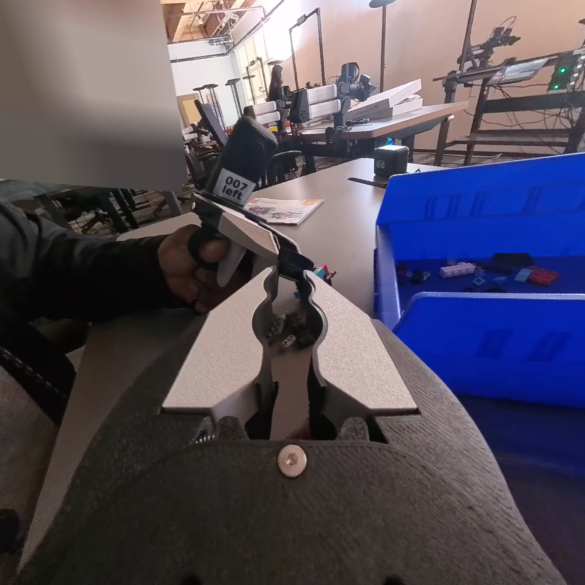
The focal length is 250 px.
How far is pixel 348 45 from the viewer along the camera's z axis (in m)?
3.993

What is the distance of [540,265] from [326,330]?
0.310 meters

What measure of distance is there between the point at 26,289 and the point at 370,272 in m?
0.406

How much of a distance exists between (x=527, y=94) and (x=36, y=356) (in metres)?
3.854

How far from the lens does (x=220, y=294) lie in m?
0.244

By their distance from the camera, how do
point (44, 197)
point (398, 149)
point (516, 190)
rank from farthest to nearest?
point (44, 197) → point (398, 149) → point (516, 190)

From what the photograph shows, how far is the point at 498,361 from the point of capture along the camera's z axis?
139mm

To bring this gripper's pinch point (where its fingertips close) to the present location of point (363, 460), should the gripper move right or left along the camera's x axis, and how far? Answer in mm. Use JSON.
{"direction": "right", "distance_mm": 16}

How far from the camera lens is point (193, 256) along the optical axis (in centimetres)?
20.9

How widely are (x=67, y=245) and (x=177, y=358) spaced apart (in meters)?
0.332

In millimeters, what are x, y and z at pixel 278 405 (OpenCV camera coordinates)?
(-11, 89, 194)

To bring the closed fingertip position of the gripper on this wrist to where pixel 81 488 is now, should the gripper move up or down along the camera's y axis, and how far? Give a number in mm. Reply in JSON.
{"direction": "down", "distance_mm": 54}

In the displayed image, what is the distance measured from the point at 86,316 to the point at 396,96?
1.785m

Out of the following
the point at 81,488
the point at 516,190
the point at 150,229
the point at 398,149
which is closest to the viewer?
the point at 81,488

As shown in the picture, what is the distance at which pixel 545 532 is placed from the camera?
0.119 metres

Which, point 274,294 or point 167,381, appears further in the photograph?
point 274,294

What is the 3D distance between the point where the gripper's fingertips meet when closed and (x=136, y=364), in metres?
0.214

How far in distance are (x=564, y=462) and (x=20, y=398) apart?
0.426 m

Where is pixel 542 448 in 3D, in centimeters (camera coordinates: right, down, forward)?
(14.7, 9.2, 14.4)

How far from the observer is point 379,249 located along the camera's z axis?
255 millimetres

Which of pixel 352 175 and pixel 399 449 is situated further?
pixel 352 175

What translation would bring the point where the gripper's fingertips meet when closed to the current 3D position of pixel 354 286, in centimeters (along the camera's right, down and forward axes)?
(7.6, 0.8, 14.2)

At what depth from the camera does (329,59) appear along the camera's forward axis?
14.287 feet

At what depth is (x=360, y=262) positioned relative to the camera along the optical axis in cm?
33.3

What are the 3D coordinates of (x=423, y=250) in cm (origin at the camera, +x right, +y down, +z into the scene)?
(16.2, -5.2, 30.5)

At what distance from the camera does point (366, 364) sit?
77mm

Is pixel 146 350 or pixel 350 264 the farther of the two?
pixel 350 264
